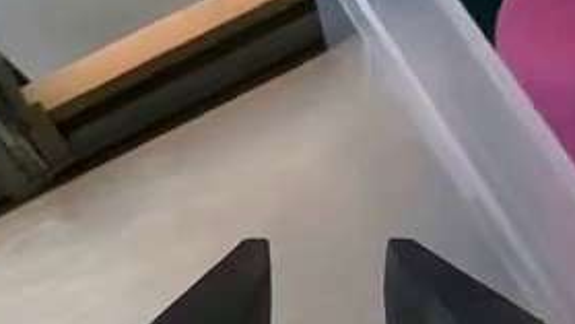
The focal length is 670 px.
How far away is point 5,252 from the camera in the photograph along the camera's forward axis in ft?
0.798

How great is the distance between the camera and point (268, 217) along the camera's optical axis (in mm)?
238

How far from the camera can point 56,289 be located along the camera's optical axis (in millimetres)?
237

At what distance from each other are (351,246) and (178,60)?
96mm

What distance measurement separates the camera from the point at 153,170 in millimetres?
248

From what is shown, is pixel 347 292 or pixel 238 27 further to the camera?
pixel 238 27

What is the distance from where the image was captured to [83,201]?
0.810ft

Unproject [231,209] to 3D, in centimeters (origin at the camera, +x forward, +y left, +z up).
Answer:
(24.0, 2.0, -1.7)

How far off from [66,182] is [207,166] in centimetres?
5.4

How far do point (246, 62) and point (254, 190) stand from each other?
50 millimetres

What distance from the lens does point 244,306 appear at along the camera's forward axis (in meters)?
0.078

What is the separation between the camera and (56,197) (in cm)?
24.9

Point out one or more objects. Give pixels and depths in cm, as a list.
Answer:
- dark rail [167,83]: 25.2 cm

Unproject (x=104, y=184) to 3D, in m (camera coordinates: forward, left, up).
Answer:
(0.249, 0.069, -0.008)

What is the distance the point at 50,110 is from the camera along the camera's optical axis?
0.812 ft
